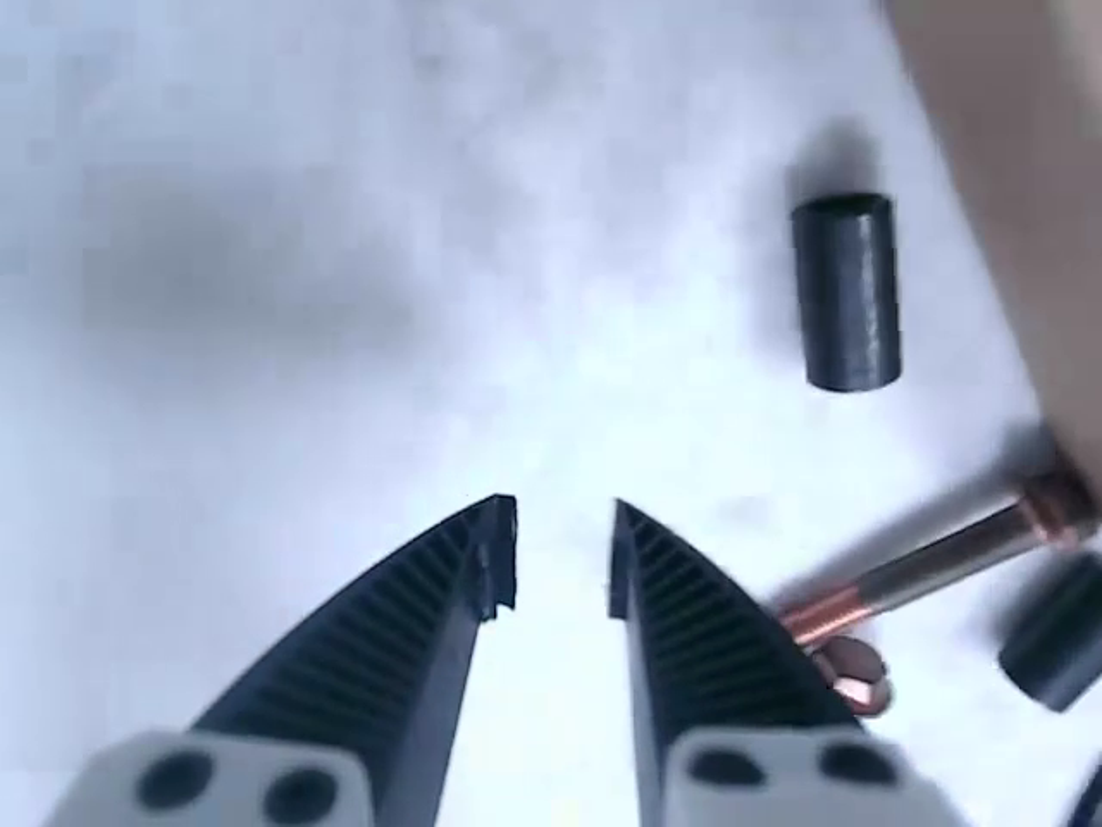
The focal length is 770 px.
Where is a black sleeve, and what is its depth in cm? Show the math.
Position in the image: (844, 290)
Opposite edges: (840, 195), (854, 391)
Apparent span = sqrt((854 - 840)^2 + (391 - 195)^2) = 196 px
Actual span: about 3.6 cm
Depth = focal length * actual span / apparent span = 770 * 3.6 / 196 = 14.1 cm
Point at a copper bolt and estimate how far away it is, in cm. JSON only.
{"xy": [922, 574], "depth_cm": 17.3}
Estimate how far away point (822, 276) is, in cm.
14.4
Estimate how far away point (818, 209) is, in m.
0.14
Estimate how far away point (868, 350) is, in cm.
14.4
